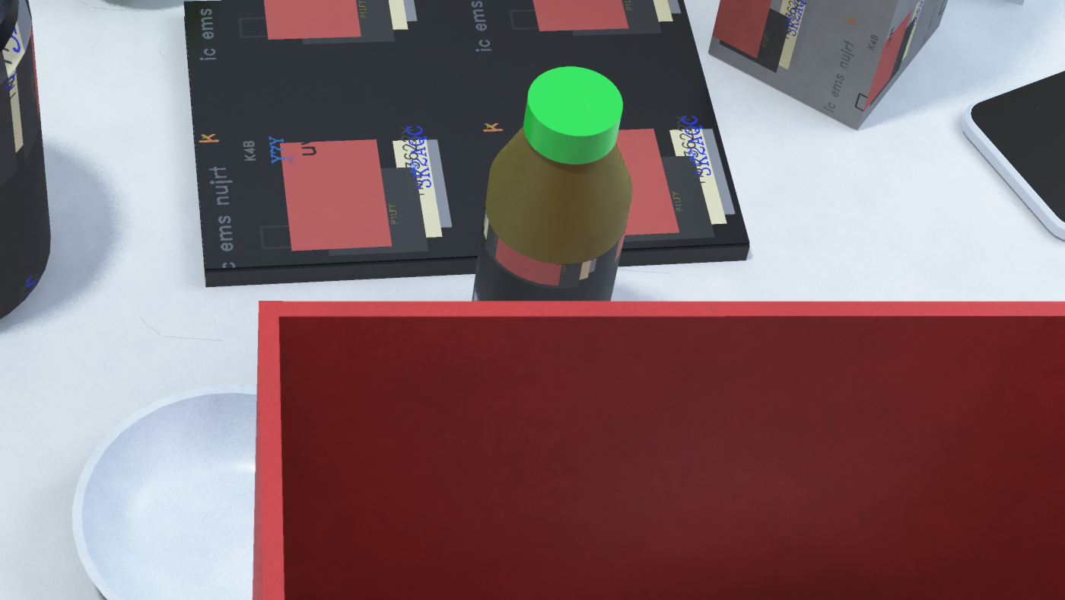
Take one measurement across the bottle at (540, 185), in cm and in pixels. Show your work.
True span ≈ 4.6 cm
Edge pixels: (489, 178), (631, 198)
Apparent span = √((631 - 489)² + (198 - 178)²) = 143 px
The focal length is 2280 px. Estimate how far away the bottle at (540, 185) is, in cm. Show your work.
Distance from the camera = focal length · true span / apparent span = 2280 · 4.6 / 143 = 73.3 cm
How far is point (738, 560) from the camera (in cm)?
63.2
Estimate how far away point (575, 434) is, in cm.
57.8
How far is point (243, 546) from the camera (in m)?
0.743
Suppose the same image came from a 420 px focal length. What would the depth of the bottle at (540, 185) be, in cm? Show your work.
Distance from the camera = focal length · true span / apparent span = 420 · 4.6 / 143 = 13.5 cm
